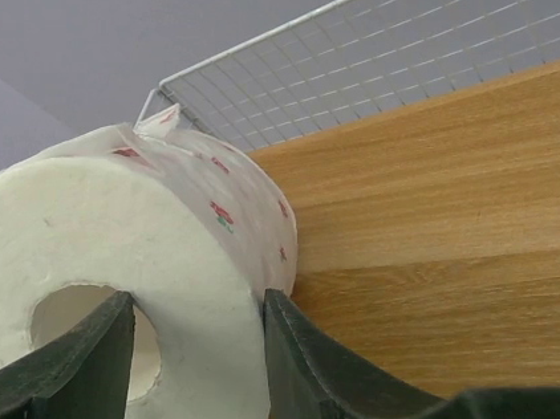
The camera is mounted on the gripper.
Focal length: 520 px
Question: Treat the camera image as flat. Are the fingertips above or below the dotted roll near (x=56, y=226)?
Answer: Below.

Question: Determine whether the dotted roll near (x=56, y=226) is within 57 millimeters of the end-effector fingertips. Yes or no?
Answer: Yes.

